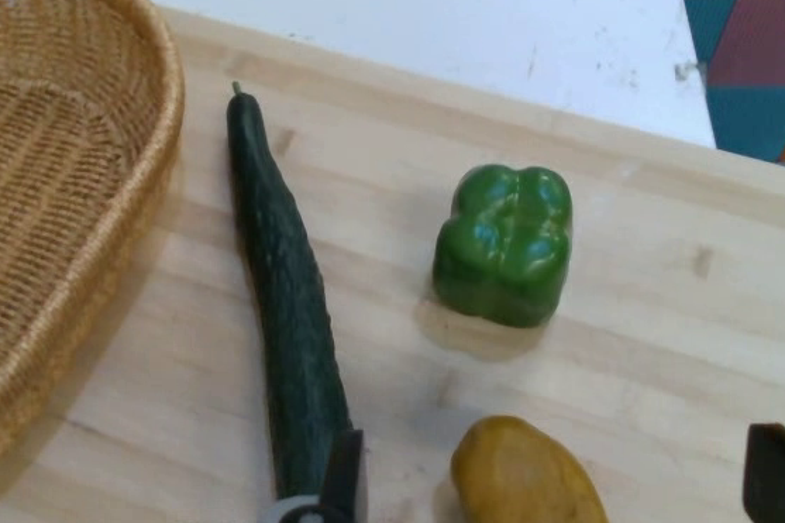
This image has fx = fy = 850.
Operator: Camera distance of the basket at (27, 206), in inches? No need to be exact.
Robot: 19 in
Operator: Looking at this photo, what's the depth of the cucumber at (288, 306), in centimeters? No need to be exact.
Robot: 41 cm
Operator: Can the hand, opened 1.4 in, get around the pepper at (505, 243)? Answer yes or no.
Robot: no
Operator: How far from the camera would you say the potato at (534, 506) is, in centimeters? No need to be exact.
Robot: 34 cm
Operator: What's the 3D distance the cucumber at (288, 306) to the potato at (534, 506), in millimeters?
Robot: 150 mm
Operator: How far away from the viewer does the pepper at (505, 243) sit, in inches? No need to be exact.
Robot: 15 in
